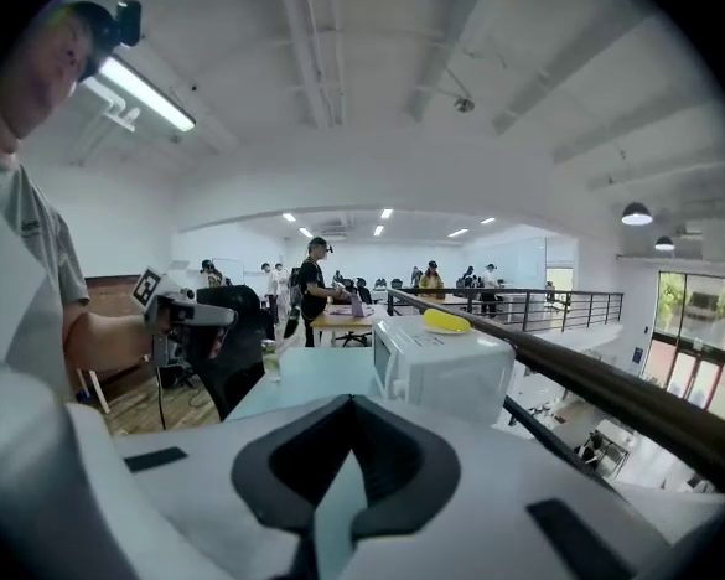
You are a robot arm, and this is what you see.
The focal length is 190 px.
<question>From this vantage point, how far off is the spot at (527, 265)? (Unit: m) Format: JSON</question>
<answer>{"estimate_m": 4.37}</answer>
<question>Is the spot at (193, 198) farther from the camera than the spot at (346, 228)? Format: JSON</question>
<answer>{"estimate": false}</answer>
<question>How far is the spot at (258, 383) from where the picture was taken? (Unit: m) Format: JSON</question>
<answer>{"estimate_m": 0.66}</answer>
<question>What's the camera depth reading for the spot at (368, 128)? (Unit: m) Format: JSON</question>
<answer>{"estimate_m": 2.27}</answer>
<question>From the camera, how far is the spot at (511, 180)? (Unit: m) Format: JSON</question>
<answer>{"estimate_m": 2.51}</answer>
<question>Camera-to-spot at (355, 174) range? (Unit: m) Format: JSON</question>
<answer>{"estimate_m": 2.34}</answer>
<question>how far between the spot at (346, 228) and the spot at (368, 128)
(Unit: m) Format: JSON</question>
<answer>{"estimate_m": 3.85}</answer>
